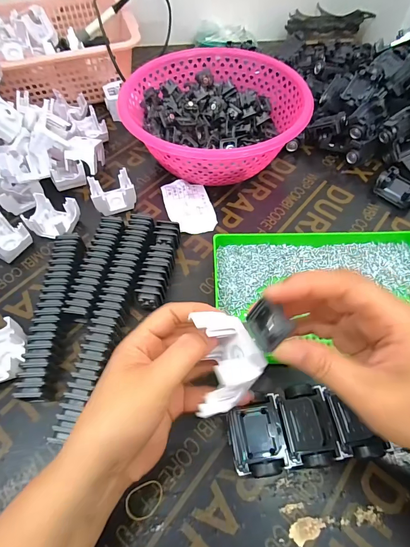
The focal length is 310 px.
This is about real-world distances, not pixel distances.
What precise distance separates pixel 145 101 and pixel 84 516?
493 millimetres

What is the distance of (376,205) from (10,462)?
53.0 cm

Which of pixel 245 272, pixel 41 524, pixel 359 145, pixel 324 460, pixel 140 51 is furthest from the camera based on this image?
pixel 140 51

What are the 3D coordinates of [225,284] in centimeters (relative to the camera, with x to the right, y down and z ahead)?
(2.3, 1.2, 35.5)

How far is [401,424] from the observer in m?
0.163

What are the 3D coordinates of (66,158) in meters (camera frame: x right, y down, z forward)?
(-0.195, -0.162, 0.439)

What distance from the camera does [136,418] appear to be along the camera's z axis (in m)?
0.188

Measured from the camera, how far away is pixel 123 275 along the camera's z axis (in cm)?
35.5

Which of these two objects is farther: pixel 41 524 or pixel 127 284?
pixel 127 284

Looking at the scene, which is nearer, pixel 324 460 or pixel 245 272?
pixel 324 460

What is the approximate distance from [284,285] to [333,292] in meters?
0.026

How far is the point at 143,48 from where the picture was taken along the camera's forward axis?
670mm

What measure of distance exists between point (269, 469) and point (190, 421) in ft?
0.283

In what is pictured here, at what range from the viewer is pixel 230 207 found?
1.457 ft

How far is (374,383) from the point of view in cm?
16.8

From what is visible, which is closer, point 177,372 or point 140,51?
point 177,372

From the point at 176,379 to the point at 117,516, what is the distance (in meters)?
0.163

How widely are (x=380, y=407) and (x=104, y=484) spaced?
162mm

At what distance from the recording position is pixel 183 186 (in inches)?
17.58

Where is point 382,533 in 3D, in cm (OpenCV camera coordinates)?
(14.6, 21.3, 25.6)

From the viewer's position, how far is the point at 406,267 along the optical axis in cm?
36.7

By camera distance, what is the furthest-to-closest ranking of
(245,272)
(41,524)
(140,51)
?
(140,51) → (245,272) → (41,524)

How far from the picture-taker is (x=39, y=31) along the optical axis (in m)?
0.525
